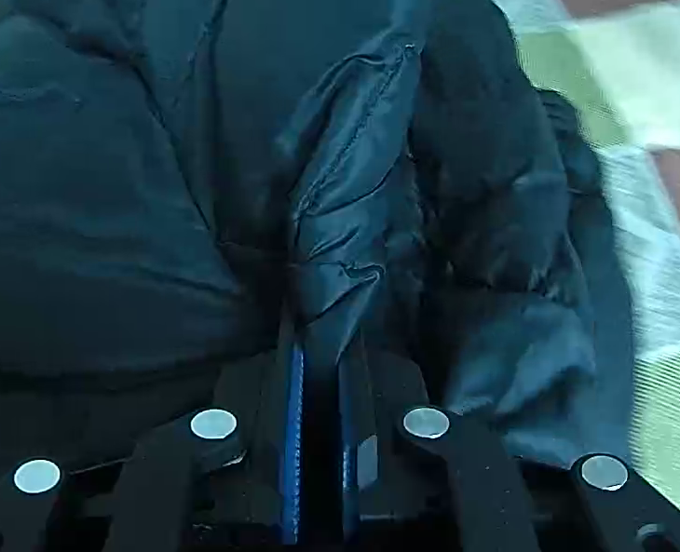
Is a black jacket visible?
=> Yes.
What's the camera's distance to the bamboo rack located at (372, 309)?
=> I can't answer that: there isn't a bamboo rack in the photo.
